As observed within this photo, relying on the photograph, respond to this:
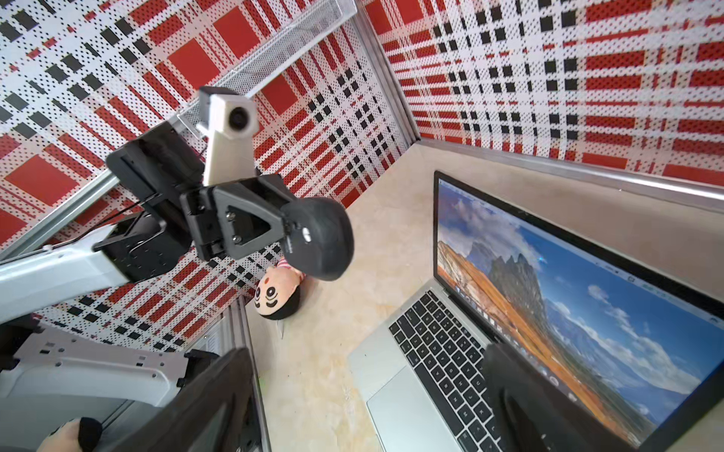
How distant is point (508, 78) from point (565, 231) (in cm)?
39.4

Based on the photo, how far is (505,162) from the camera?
1.960 feet

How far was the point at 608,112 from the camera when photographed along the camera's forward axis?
413 millimetres

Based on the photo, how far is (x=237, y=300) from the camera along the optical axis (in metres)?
0.77

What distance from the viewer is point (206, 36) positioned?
1.774 feet

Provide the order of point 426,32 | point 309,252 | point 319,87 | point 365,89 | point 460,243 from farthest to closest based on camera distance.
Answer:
point 365,89 → point 319,87 → point 426,32 → point 460,243 → point 309,252

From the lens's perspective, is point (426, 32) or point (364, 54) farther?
point (364, 54)

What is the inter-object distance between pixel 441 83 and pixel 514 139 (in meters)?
0.22

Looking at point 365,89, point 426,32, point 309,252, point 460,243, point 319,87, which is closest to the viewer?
point 309,252

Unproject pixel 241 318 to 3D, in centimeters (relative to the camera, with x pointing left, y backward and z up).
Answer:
(34.3, -70.8, -25.1)

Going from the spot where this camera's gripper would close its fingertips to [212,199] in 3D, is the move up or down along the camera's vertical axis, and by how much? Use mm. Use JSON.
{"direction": "up", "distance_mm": 70}

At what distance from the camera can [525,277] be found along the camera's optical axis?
0.28 meters

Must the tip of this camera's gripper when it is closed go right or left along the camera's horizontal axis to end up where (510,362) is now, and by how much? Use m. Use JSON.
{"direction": "right", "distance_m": 0.048}

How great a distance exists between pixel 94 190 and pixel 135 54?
0.27 metres

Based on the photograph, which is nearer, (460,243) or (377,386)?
(460,243)

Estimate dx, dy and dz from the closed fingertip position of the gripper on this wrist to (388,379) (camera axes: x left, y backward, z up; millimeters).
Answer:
(-38, -314, -186)

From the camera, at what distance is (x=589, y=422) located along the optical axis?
0.06 metres

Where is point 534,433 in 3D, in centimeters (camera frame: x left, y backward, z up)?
(-5.2, -7.7, -6.0)

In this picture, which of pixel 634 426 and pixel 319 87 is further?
pixel 319 87

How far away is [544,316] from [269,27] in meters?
0.74

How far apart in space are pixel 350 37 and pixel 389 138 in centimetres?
29.3

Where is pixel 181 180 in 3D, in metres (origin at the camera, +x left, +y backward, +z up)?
(0.199, -0.274, 0.042)

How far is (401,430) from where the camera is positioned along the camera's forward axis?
35.7 cm

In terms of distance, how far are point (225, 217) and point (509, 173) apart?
568 millimetres

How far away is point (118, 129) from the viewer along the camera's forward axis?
521 millimetres

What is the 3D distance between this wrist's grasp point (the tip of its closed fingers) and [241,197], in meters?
0.18

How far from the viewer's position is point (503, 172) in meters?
0.57
